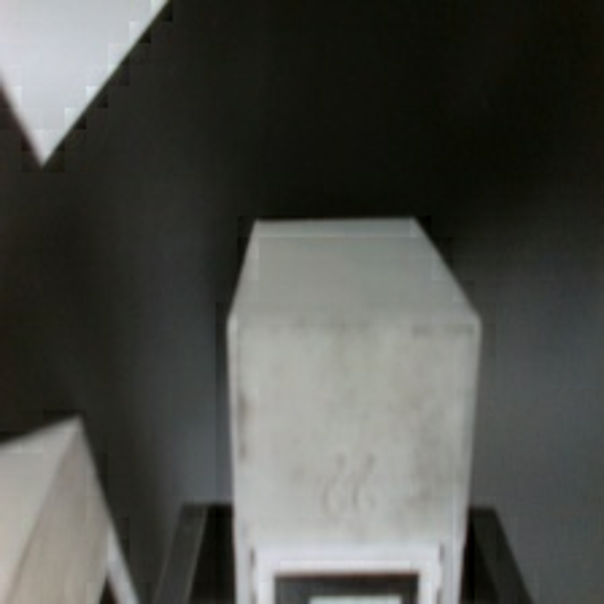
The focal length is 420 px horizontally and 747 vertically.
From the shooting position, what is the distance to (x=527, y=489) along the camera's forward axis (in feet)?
0.335

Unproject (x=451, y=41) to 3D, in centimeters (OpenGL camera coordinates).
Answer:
(2.6, 2.5, -7.5)

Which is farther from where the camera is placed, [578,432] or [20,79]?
[578,432]

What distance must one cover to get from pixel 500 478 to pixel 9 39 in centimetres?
11.2

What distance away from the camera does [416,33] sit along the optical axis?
0.245ft

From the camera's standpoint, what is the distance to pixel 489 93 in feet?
0.255

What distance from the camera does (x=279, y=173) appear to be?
80mm

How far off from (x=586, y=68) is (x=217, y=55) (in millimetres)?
66

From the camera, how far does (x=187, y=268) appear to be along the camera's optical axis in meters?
0.085

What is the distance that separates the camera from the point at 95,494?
9.8 cm

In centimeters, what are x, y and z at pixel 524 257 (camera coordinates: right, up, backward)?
(4.4, 0.5, -8.6)

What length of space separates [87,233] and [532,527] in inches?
4.24

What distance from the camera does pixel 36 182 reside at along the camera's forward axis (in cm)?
8.0

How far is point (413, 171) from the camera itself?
8.1 cm

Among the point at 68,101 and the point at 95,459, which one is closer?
the point at 68,101

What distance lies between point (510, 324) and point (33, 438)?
0.344 ft

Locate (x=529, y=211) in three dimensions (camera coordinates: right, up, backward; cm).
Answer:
(4.4, 0.9, -8.3)

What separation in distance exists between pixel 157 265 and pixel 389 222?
0.046 meters

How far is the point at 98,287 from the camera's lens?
0.281 feet

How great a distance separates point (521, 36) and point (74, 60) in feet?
0.257
